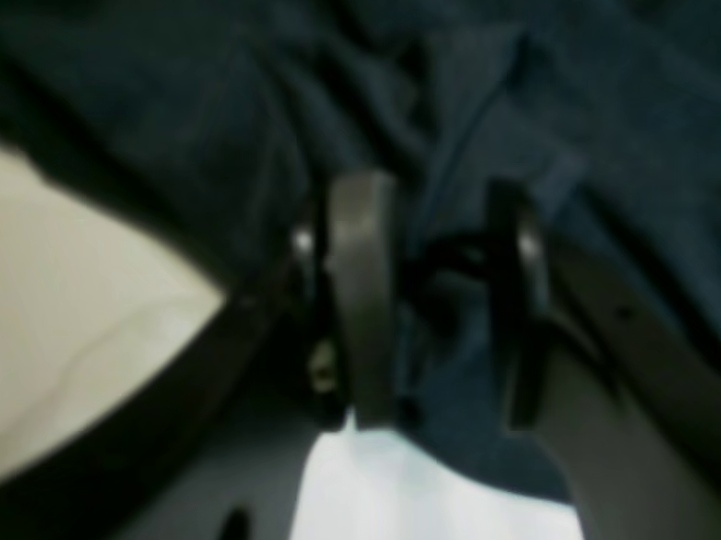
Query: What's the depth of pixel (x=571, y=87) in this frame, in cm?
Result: 17.2
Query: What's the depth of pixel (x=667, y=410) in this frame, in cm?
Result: 5.9
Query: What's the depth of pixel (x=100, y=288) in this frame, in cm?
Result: 18.2
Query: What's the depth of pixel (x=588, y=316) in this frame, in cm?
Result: 7.5
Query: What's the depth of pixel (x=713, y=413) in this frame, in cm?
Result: 5.8
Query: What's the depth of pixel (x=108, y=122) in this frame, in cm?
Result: 16.1
